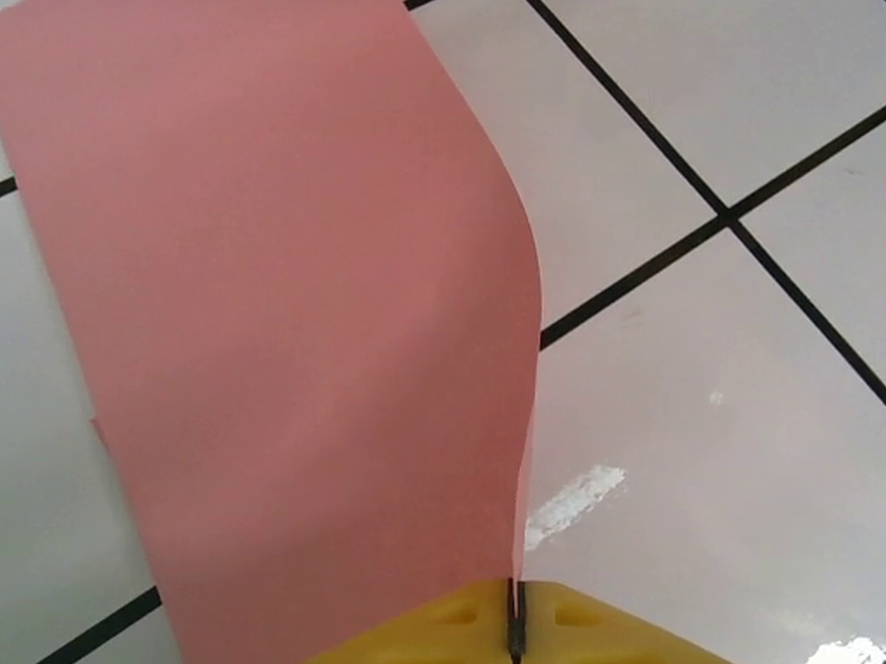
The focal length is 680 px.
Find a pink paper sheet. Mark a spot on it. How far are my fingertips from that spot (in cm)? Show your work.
Where the fingertips would meet: pixel (518, 616), depth ≈ 9.4 cm
Pink paper sheet: pixel (283, 231), depth ≈ 15.9 cm
Forward = object depth − fingertip depth = 15.9 − 9.4 = 6.5 cm
Right of the fingertips ≈ -5.4 cm
Down from the fingertips ≈ -6.6 cm
Straight-line distance = √(forward² + right² + down²) = √(6.5² + (-5.4)² + (-6.6)²) = 10.7 cm
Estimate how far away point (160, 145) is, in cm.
16.3
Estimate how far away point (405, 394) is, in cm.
14.9
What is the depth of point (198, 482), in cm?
13.8
